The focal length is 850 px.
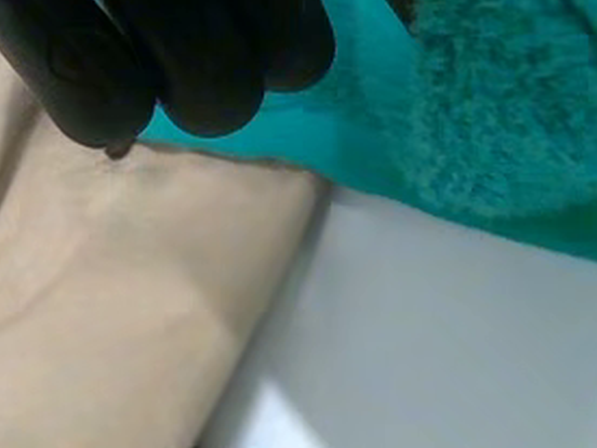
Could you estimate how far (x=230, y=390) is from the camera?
212 mm

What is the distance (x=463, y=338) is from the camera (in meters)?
0.182

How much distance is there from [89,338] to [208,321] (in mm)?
32

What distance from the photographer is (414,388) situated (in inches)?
7.24

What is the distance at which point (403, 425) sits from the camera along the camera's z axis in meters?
0.182

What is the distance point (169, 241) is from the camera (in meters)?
0.236

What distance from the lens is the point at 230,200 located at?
0.236 m

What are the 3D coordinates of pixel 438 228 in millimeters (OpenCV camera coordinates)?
(32, 1, 198)

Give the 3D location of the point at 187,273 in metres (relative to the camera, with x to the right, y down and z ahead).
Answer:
(-0.029, 0.013, 0.225)

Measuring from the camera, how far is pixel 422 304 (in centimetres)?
19.1

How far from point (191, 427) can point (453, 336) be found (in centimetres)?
6.6

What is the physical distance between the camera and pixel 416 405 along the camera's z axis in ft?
0.597

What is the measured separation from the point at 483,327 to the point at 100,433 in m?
0.093

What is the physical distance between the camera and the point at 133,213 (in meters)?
0.256

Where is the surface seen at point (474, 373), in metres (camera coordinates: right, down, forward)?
(0.036, 0.030, 0.177)

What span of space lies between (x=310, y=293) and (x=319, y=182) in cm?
3.2
